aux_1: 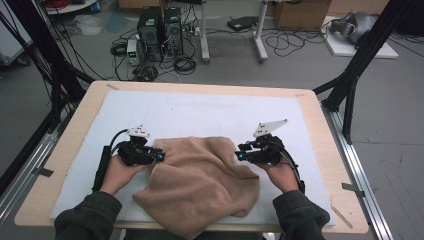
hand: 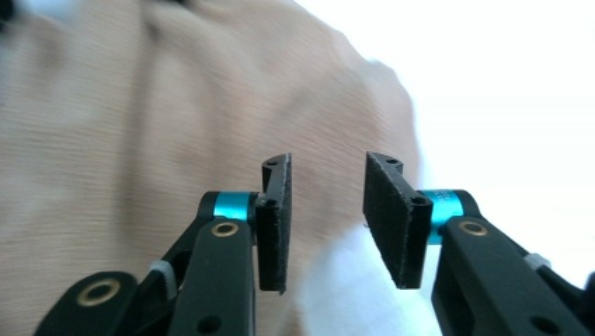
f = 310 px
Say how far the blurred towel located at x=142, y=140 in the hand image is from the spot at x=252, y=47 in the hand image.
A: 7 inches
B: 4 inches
B
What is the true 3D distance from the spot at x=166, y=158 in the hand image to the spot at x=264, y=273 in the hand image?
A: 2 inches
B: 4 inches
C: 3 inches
B
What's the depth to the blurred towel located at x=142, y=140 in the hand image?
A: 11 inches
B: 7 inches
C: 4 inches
B
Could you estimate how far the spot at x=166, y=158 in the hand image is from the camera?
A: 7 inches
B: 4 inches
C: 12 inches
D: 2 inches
A
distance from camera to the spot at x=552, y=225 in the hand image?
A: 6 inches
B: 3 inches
A
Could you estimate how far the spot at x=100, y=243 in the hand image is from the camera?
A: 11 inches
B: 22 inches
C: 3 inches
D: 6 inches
D
